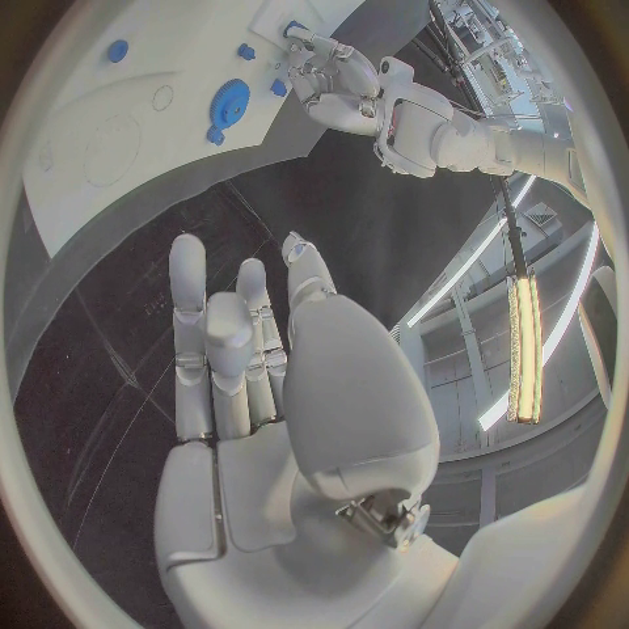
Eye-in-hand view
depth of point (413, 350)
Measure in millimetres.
Point (413, 350) sits about 2268 mm away.
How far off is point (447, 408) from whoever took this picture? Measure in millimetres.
It's roughly 2059 mm from the lens.
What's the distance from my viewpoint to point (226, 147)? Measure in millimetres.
It's about 230 mm away.
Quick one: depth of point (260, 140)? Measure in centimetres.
29.9 cm from the camera.
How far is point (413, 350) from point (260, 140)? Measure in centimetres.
~265.2 cm
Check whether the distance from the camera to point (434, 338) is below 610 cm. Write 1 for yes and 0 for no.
1
